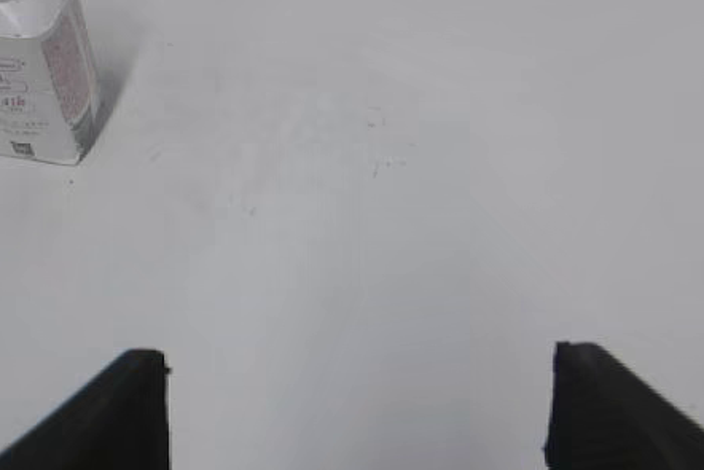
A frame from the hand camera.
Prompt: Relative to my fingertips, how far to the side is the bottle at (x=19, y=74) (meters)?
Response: 0.164 metres to the left

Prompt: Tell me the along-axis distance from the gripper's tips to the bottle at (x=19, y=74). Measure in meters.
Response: 0.292 metres

